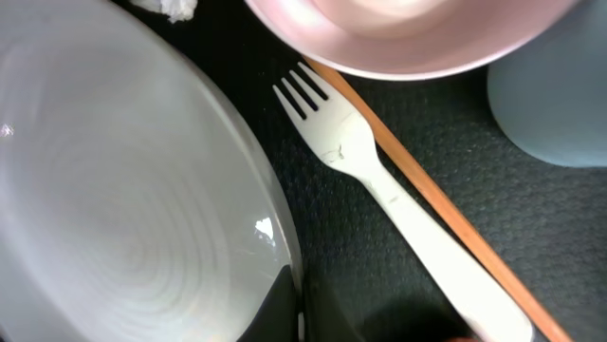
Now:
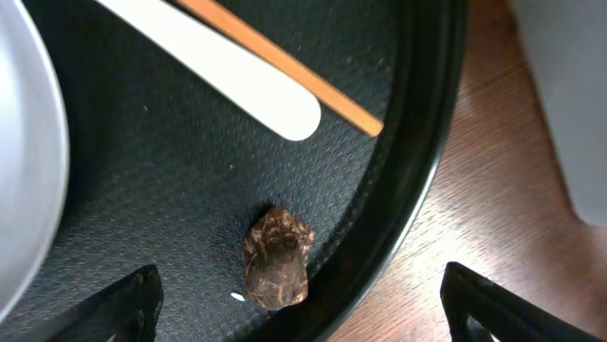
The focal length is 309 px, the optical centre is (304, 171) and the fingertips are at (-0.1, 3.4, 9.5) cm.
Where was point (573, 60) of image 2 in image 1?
out of view
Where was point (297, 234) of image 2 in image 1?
out of view
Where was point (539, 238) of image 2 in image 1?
out of view
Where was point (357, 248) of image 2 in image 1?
out of view
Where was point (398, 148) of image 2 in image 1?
out of view
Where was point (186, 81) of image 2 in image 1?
[411, 265]
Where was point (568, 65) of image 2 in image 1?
out of view
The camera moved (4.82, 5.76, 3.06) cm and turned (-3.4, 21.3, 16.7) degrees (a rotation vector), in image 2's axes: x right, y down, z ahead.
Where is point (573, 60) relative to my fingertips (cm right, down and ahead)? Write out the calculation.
Same point in image 1: out of view, so can't triangulate
Estimated depth ~ 15.4 cm
Right of the camera ~ 13.6 cm
Down from the camera ~ -5.6 cm
Offset = (right, down, depth) - fingertips = (13.6, -5.6, 15.4) - (-0.1, 3.4, 9.5) = (13.7, -9.0, 5.9) cm
Would the fingertips close on that exact spot? no
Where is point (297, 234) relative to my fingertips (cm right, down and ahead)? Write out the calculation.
Same point in image 1: out of view, so can't triangulate
Estimated depth ~ 14.4 cm
Right of the camera = (x - centre x) * depth / focal length = (297 - 304) * 14.4 / 309 = -0.3 cm
Down from the camera = (y - centre y) * depth / focal length = (234 - 171) * 14.4 / 309 = 2.9 cm
Offset = (right, down, depth) - fingertips = (-0.3, 2.9, 14.4) - (-0.1, 3.4, 9.5) = (-0.2, -0.5, 4.9) cm
Would the fingertips close on that exact spot? no
